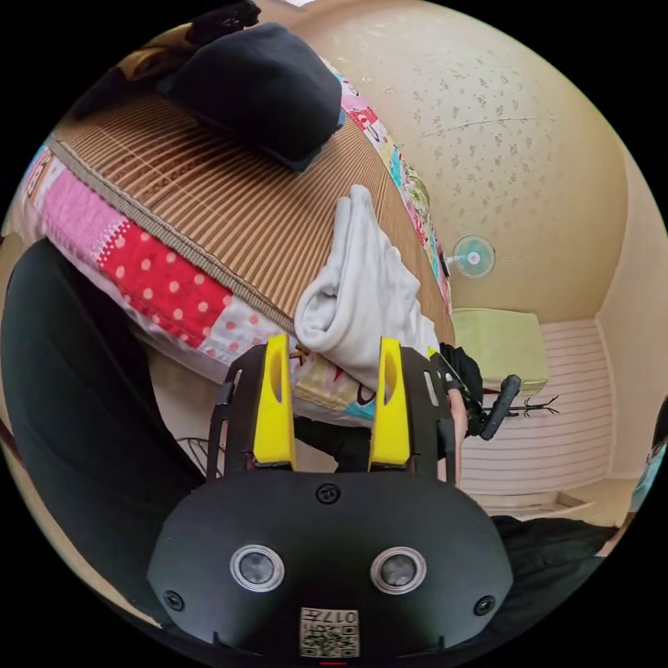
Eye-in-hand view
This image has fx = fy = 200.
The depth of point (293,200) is 7.3 inches.
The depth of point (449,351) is 26.7 inches.
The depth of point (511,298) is 63.2 inches.
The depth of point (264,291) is 5.9 inches.
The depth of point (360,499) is 1.7 inches.
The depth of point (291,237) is 7.0 inches.
